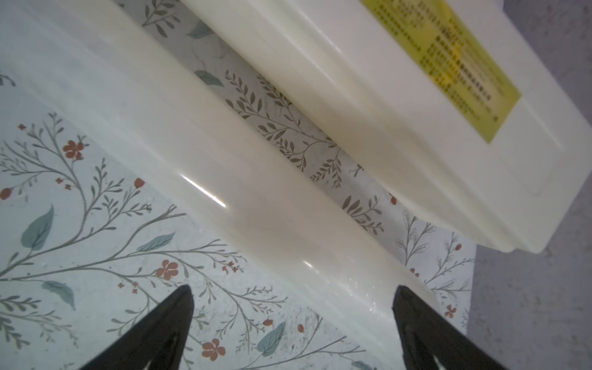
> is the spot at 413,57 nearer to camera compared to the spot at 149,274
Reply YES or NO.
YES
> what is distance of the spot at 108,243 to the camera
Answer in inches. A rough figure will do.
6
> i need the depth for the spot at 490,179
Answer in inches. A rough figure will do.
4
> Range to the spot at 497,57? Answer in inches. A rough figure will do.
4
> what depth is the spot at 469,118 at
Answer in inches. A rough figure will do.
4
> I want to know how far the spot at 415,13 is from the camera. Answer in inches. A rough figure will do.
4
> Please determine how far apart the spot at 413,57 and the spot at 490,179 are. Answer in inches. A rough figure will do.
3
